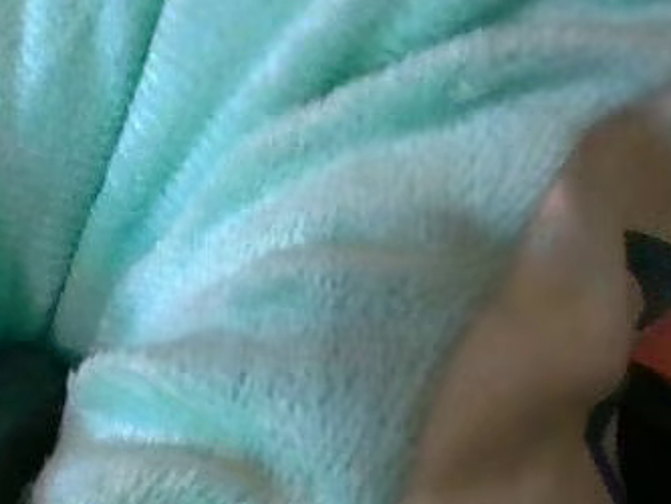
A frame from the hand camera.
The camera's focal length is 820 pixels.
For this image, determine the depth of point 331,271.
Roughly 6.4 cm.
How far into the scene is point 271,73, counting from the camera?
Roughly 7.9 cm.
Point 553,99 is how far from the camera?
Roughly 7.2 cm.
